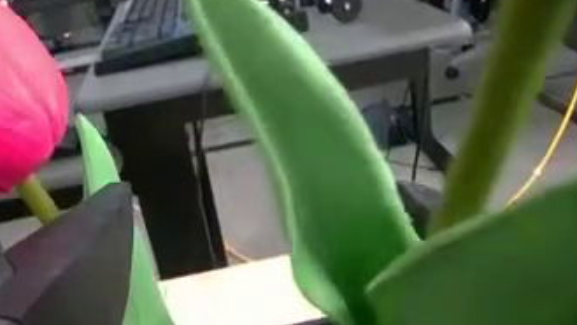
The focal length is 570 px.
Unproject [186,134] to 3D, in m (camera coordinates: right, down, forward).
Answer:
(-0.122, -0.034, 0.668)

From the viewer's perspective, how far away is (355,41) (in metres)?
0.66

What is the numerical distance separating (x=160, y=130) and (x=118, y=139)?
0.166 feet

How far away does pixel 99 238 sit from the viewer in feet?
0.26

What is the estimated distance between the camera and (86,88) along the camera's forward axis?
641mm

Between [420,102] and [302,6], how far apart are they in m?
1.75

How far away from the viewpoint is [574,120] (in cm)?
251.7

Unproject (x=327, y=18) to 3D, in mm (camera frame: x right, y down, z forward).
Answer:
(49, -189, 741)

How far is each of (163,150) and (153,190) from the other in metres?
0.06

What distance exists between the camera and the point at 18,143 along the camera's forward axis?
0.291 ft

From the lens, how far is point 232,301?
1.649 ft

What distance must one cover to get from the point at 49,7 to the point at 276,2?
2.61 m

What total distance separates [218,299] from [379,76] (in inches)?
12.33

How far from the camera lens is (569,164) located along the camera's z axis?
7.305ft

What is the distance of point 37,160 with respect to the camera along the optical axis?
95mm

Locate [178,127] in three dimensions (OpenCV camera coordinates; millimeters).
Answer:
(-129, -41, 651)

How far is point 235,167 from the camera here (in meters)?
2.57

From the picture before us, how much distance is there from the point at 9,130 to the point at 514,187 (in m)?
2.23
